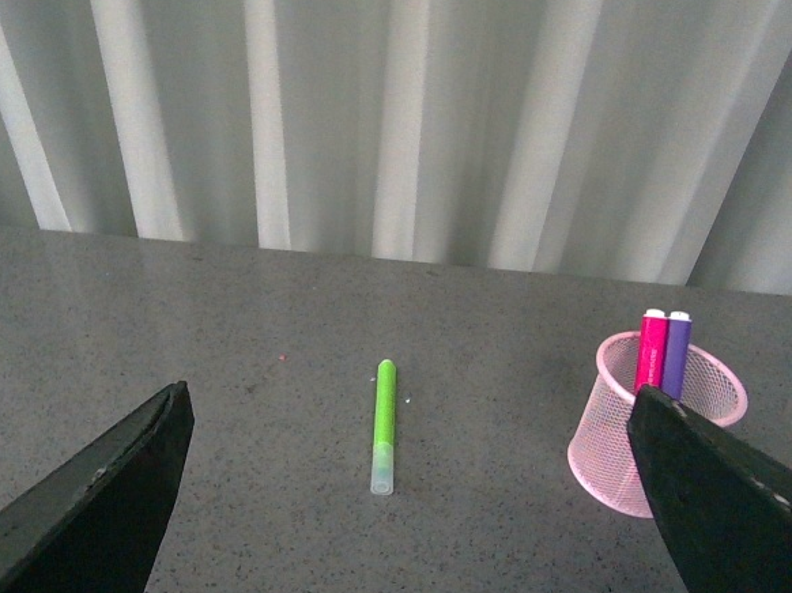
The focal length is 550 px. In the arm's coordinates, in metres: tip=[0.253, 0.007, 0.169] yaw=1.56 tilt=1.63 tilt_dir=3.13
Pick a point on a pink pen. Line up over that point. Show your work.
Pink pen: at (653, 324)
Spot straight below the gripper: below the picture
Error right in the picture ≈ 0.187 m
Error up in the picture ≈ 0.221 m
Picture right, in the arm's axes = (cos(yaw), sin(yaw)) = (cos(1.56), sin(1.56)) = (0.011, 1.000)
Picture up, in the arm's axes = (-sin(yaw), cos(yaw)) = (-1.000, 0.011)
Move = error right · picture right + error up · picture up = 0.187 · (0.011, 1.000) + 0.221 · (-1.000, 0.011) = (-0.219, 0.189) m
Goal = tip + move = (0.253, 0.007) + (-0.219, 0.189) = (0.034, 0.196) m
Distance to move = √((-0.219)² + 0.189²) = 0.289 m
Lined up before the move (within 0.02 m)? 0.289 ≥ 0.02, so no
